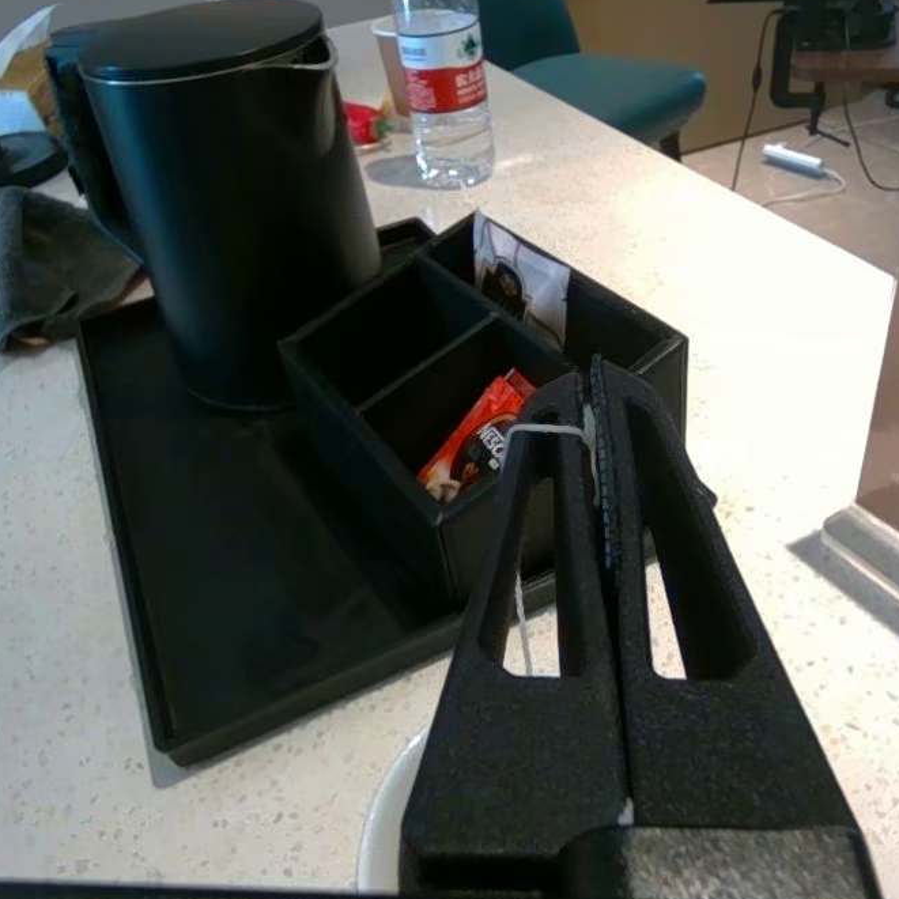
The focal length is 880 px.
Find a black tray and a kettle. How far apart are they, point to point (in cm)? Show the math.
Black tray: at (280, 611), depth ~ 37.6 cm
Kettle: at (196, 87), depth ~ 39.7 cm
Gap across the image ~ 23.6 cm
Depth gap = 39.7 - 37.6 = 2.1 cm
Distance = sqrt(gap across the image**2 + depth gap**2) = sqrt(23.6**2 + 2.1**2) = 23.7 cm
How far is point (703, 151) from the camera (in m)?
2.842
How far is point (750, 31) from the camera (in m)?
2.773
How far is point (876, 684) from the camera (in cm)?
32.3
